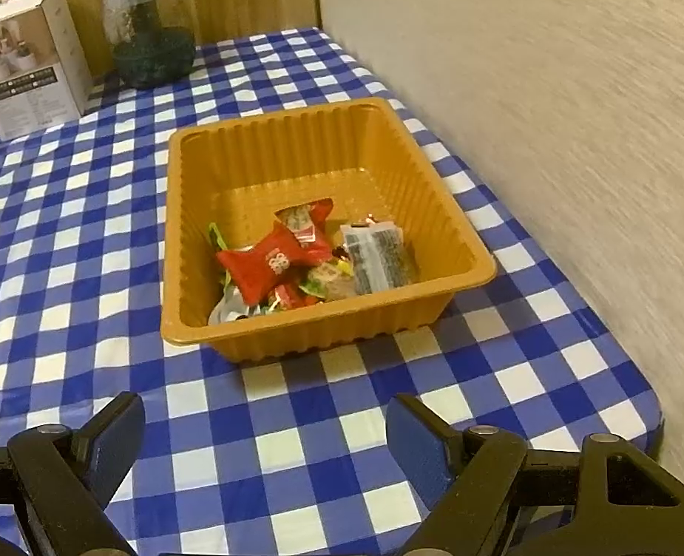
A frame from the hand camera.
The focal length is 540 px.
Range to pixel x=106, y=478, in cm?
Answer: The camera is 9.7 cm from pixel x=106, y=478.
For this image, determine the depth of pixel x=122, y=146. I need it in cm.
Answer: Around 63.8 cm.
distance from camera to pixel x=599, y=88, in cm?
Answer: The camera is 33.9 cm from pixel x=599, y=88.
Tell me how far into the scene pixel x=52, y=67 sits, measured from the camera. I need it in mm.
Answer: Depth: 646 mm.
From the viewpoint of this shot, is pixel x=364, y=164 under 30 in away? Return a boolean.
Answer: true
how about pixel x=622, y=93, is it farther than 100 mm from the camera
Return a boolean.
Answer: true
